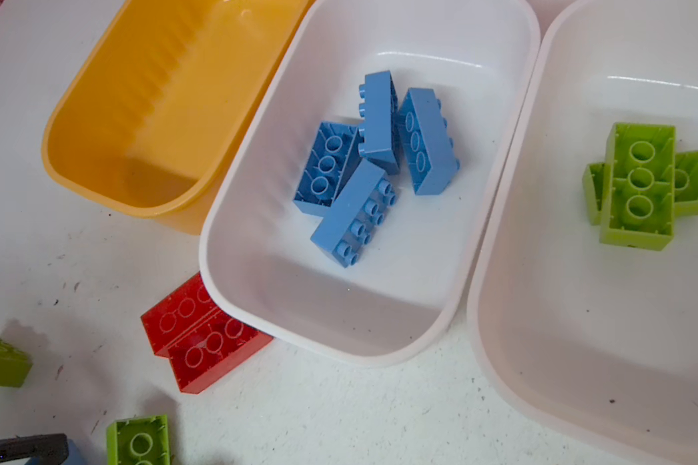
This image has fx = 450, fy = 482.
Relative to the yellow tub seen at <159, 103>, the blue brick seen at <378, 147> is on the right in the image.
For the blue lego seen at <351, 223> versus the blue brick seen at <378, 147> in the camera frame, the vertical direction is down.
Carrying the blue lego seen at <351, 223> to the yellow tub seen at <159, 103> means a horizontal move to the left in the frame.
For the blue lego seen at <351, 223> versus the yellow tub seen at <159, 103> in the camera frame, the vertical direction is down.
